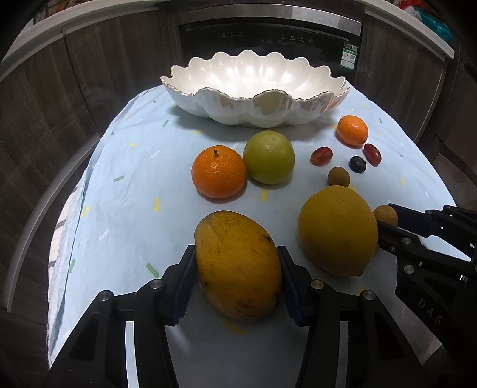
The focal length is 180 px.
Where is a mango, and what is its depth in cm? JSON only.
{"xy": [235, 252], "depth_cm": 9.1}
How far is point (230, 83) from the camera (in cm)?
30.4
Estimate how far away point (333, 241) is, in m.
0.09
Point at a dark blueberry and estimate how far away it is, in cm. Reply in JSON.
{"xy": [357, 163], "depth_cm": 17.0}
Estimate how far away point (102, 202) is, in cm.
15.8
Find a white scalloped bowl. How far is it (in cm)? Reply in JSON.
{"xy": [270, 90], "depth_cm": 13.8}
